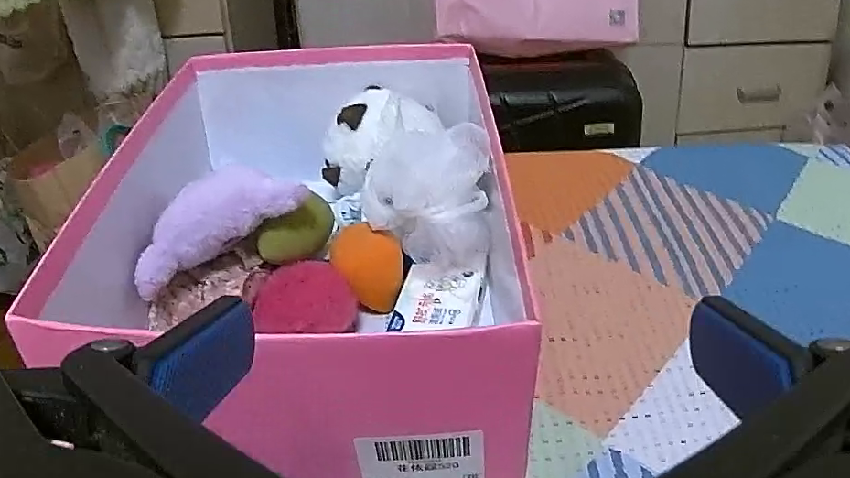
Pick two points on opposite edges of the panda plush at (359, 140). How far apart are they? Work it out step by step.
Actual size ≈ 7.6 cm
Opposite edges: (323, 167), (416, 101)
Size in pixels = sqrt((416 - 323)^2 + (167 - 101)^2) = 114 px
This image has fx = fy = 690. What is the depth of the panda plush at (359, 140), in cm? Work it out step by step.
Distance from the camera = focal length * actual size / size in pixels = 690 * 7.6 / 114 = 46.0 cm
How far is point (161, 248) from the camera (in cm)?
33.5
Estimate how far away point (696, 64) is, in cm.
124.8
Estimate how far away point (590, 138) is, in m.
1.031
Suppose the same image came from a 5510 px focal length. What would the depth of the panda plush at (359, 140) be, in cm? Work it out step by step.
Distance from the camera = focal length * actual size / size in pixels = 5510 * 7.6 / 114 = 367.3 cm
